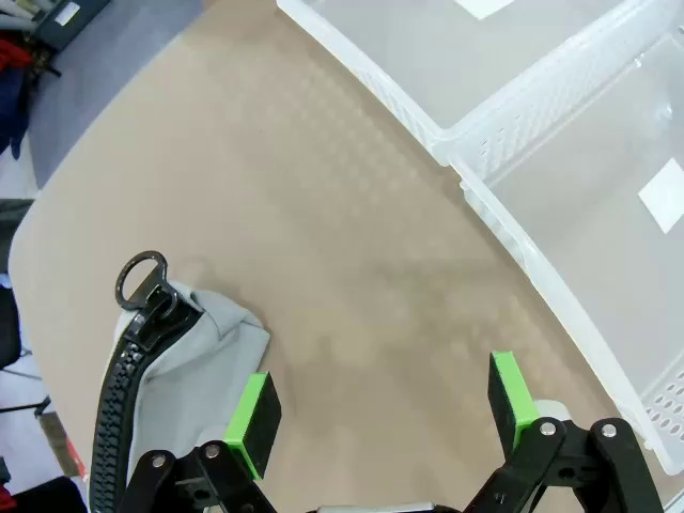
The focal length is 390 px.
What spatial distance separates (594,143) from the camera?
220mm

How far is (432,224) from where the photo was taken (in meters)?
0.245

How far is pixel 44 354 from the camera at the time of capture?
0.322m

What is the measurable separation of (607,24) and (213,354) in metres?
0.325

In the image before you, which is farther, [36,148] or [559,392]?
[36,148]

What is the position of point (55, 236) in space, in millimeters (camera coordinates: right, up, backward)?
(-306, 28, -331)

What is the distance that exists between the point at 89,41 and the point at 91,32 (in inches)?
3.07

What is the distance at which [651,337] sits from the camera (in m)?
0.197

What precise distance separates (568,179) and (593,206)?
1.00 inches

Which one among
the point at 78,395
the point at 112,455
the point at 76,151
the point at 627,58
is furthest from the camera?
the point at 76,151

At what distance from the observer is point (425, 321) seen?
0.786 ft

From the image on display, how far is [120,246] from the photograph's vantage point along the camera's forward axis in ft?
0.999

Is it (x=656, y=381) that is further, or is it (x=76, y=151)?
(x=76, y=151)

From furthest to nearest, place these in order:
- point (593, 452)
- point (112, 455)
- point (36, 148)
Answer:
point (36, 148) → point (112, 455) → point (593, 452)

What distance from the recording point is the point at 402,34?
26.0cm

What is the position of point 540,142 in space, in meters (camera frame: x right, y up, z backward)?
(0.132, 0.080, -0.228)

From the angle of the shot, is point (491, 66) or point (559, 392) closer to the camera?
point (559, 392)

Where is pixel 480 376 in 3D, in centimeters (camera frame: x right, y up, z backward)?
(8.7, -7.2, -22.8)

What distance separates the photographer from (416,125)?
7.41 inches

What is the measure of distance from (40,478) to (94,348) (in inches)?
84.17

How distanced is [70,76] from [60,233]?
225.0 cm

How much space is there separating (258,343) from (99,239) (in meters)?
0.192

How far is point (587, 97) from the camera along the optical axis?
221 millimetres
